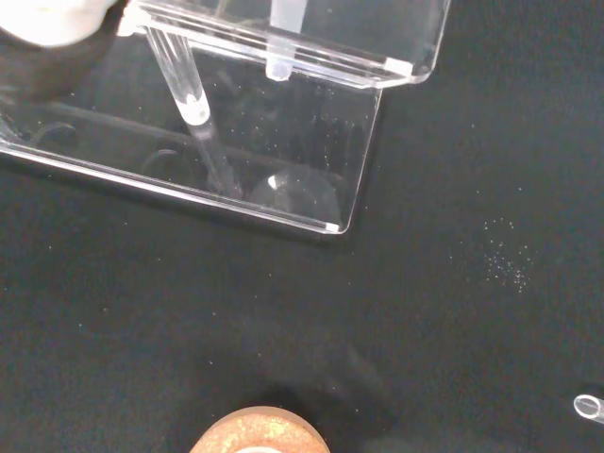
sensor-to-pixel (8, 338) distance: 30.6 cm
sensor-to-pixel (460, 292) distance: 31.6 cm
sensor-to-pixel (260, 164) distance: 32.6 cm
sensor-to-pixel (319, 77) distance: 33.7 cm
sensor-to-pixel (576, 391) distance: 30.8 cm
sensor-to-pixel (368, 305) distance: 31.4 cm
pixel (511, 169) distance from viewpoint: 33.1 cm
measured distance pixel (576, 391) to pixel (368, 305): 11.8 cm
